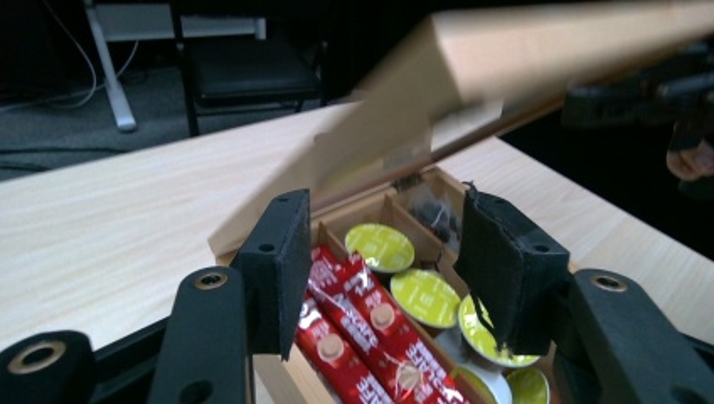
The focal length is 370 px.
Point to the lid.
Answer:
(506,51)

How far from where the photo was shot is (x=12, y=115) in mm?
1547

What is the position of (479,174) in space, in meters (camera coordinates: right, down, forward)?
(0.167, -0.038, 0.500)

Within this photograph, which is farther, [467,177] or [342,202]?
[467,177]

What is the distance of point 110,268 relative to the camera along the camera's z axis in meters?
0.31

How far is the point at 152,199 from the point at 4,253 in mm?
122

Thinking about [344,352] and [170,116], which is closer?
[344,352]

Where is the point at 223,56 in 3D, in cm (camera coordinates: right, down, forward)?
(-45.4, -49.5, 123.3)

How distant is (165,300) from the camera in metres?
0.30

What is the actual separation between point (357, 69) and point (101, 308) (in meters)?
1.48

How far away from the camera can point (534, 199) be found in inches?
18.62

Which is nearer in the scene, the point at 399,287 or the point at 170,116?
the point at 399,287

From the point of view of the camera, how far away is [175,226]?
36.0cm

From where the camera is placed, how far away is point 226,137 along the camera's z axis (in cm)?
49.2

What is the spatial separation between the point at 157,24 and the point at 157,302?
73.52 inches

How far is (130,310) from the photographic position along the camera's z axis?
0.941ft

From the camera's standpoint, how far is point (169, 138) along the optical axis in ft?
5.14

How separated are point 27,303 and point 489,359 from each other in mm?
339
